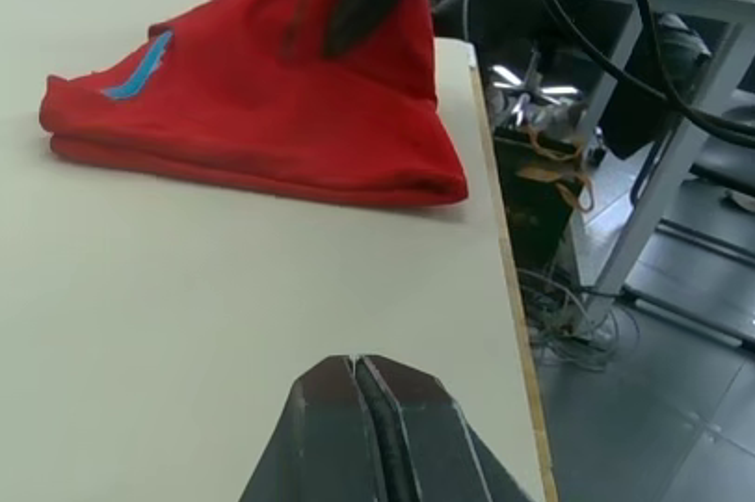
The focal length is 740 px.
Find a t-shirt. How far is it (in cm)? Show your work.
Location: (257, 97)
Opposite edges: (50, 144), (434, 64)
Size in the image = sqrt((434 - 50)**2 + (144 - 64)**2) = 392 px
Actual size ~ 22.8 cm
Depth = focal length * actual size / size in the image = 740 * 22.8 / 392 = 43.0 cm
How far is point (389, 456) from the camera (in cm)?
7.1
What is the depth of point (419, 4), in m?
0.43
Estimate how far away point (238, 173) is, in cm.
37.9
